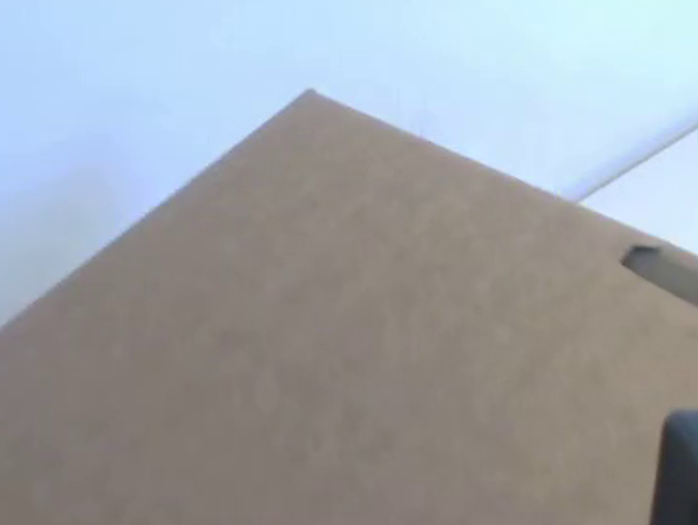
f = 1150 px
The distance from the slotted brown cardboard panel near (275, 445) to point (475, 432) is 6 cm.
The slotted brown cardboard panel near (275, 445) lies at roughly 32 cm from the camera.
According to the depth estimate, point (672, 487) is 11 cm from the camera.
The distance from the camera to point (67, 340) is 36 cm.
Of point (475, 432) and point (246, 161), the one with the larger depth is point (246, 161).
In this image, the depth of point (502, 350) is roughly 34 cm.
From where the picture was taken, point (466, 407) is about 33 cm away.
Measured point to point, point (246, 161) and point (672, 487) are 31 cm apart.
